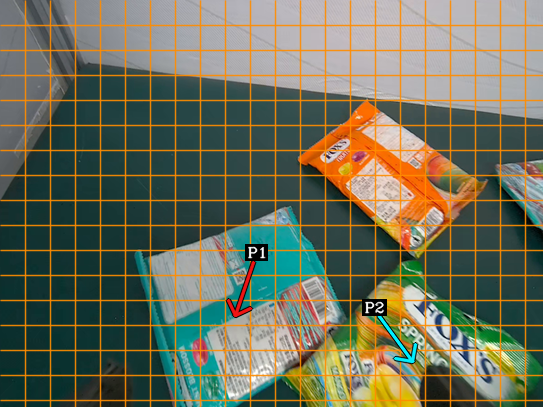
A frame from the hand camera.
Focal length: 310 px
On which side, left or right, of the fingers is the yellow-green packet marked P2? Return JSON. {"estimate": "right"}
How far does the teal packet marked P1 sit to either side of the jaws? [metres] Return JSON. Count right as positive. {"right_m": -0.032}
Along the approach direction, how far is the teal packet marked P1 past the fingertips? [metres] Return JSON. {"estimate_m": 0.121}
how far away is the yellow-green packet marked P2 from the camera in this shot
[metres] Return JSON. {"estimate_m": 0.239}
